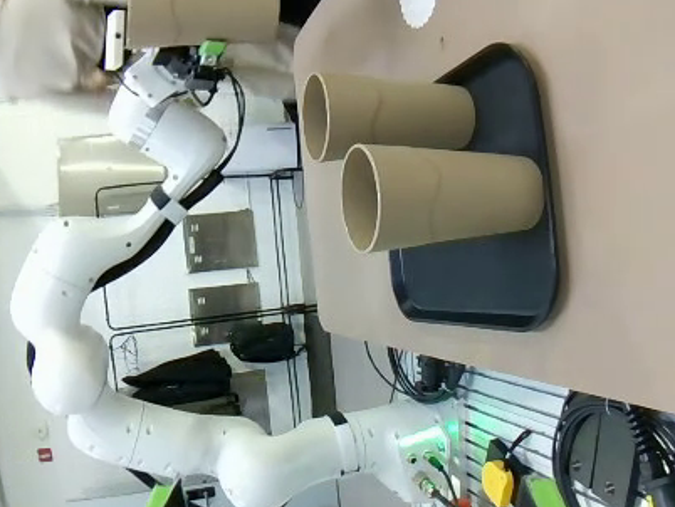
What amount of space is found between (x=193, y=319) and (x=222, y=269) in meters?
0.404

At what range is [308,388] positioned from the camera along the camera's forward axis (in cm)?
436.6

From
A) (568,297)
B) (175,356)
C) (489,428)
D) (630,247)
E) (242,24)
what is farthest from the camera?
(175,356)

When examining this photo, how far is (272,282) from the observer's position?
4.314m

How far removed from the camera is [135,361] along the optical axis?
3.980m

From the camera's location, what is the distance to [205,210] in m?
4.221

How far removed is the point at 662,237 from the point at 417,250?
15.33 inches

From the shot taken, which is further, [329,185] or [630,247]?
[329,185]

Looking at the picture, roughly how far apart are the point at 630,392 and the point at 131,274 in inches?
156.20

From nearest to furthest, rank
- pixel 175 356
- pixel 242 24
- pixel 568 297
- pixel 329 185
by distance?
pixel 568 297
pixel 242 24
pixel 329 185
pixel 175 356

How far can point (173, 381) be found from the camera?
12.283 feet

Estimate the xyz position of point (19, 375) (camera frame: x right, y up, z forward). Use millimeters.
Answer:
(-2189, -782, 3734)

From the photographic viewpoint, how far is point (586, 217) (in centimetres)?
45.4

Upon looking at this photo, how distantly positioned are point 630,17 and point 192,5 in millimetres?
427

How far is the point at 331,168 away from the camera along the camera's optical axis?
1.033 metres

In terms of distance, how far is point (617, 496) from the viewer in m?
0.593

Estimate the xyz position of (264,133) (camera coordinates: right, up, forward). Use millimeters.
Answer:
(-517, 864, 4293)

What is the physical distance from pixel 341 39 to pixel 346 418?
24.51 inches

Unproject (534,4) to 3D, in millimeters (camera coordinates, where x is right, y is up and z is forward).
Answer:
(169, 220, 483)

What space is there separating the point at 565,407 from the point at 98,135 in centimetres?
404.4

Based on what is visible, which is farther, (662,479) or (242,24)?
(242,24)

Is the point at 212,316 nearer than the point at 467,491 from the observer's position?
No

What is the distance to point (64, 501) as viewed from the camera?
373.9cm
